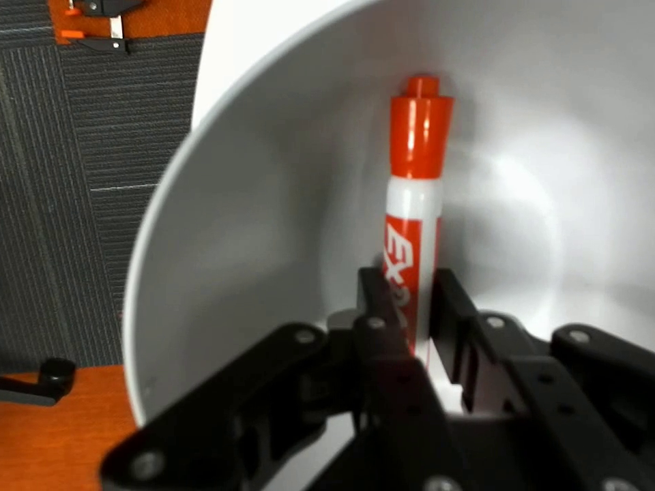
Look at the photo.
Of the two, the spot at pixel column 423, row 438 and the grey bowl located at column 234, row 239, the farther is the grey bowl located at column 234, row 239.
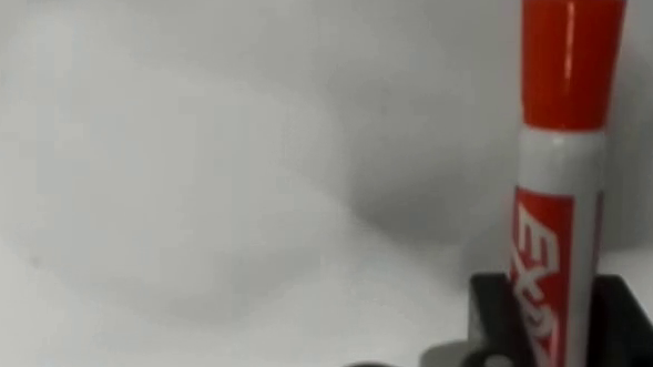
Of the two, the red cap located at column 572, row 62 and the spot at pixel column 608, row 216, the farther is the spot at pixel column 608, row 216.
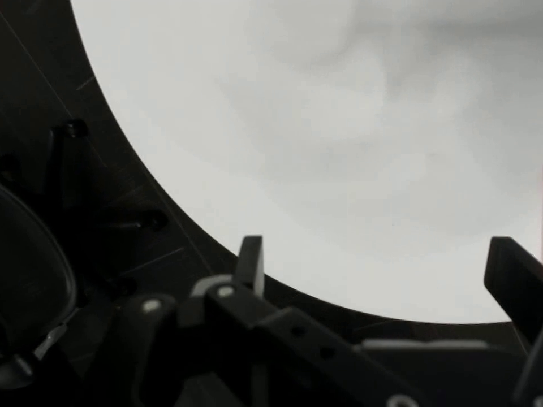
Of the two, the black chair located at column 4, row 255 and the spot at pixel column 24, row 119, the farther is the spot at pixel column 24, row 119.
